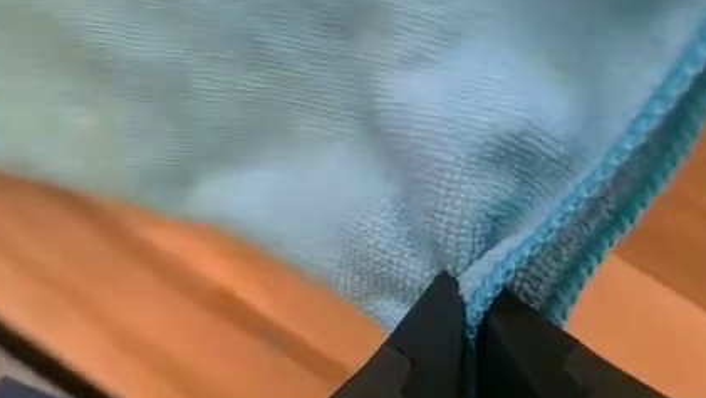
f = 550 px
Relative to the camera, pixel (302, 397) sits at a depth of 20 cm.
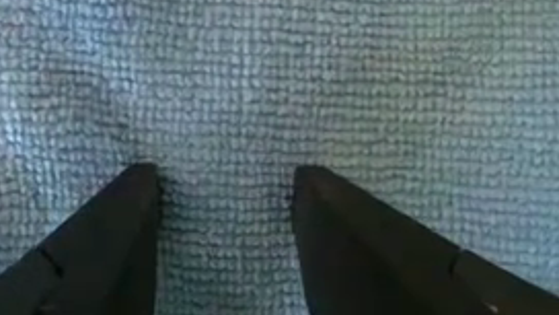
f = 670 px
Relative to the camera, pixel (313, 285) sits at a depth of 10 cm.
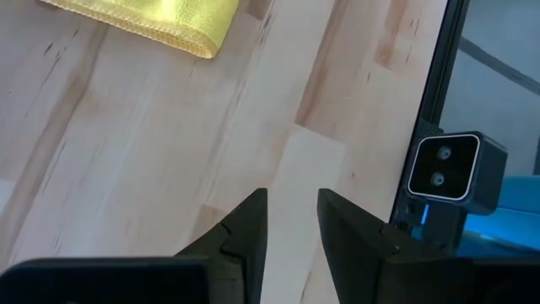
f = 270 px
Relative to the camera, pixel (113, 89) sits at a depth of 16 cm.
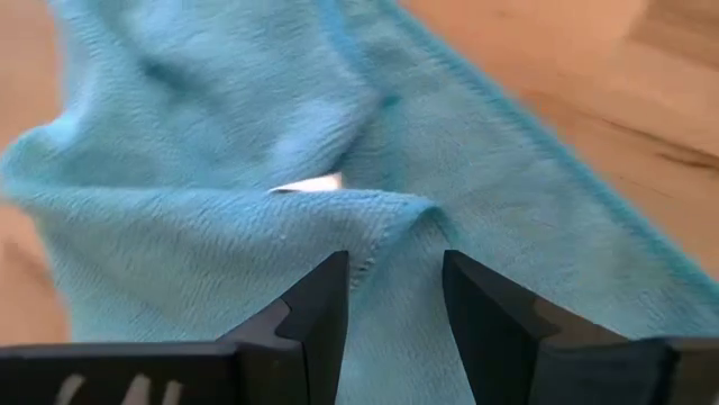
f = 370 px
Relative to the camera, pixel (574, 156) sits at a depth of 10 cm.
